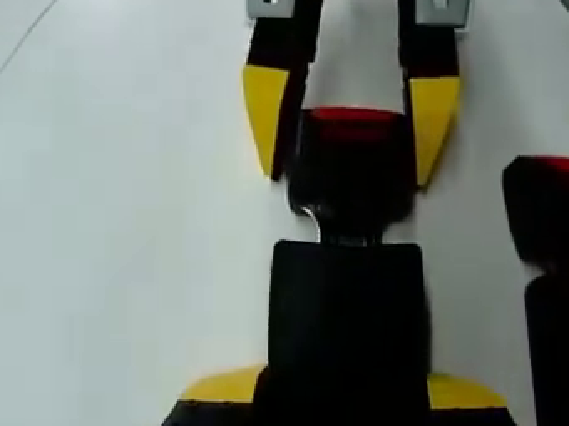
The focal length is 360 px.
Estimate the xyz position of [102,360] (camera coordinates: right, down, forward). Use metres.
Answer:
(-0.085, 0.066, 0.136)

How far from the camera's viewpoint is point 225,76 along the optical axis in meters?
0.195

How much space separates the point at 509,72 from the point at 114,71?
0.265 metres

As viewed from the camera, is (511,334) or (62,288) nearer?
(511,334)

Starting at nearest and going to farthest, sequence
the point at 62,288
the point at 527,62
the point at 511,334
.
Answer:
the point at 511,334, the point at 62,288, the point at 527,62

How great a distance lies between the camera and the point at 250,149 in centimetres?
17.1

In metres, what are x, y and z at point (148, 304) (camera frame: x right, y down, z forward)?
(-0.061, 0.040, 0.145)

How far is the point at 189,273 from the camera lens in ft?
0.488

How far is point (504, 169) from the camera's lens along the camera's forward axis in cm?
13.7

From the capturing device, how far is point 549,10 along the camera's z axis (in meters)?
0.205

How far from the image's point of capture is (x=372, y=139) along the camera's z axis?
0.135 meters

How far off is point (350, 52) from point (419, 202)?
104 mm

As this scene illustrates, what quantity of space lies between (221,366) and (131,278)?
58 mm

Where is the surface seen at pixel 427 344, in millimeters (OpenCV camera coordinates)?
(55, 53, 124)

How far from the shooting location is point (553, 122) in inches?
6.23

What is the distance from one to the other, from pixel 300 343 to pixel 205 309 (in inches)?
2.09

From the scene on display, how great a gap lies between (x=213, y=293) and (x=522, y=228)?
13.2 centimetres

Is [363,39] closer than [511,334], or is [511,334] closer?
[511,334]

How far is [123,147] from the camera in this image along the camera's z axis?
183 millimetres

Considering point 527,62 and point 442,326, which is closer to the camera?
point 442,326

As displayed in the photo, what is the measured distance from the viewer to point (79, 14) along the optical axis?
0.890 feet

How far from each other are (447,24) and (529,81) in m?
0.104

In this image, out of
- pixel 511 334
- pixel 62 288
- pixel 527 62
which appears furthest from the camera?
pixel 527 62
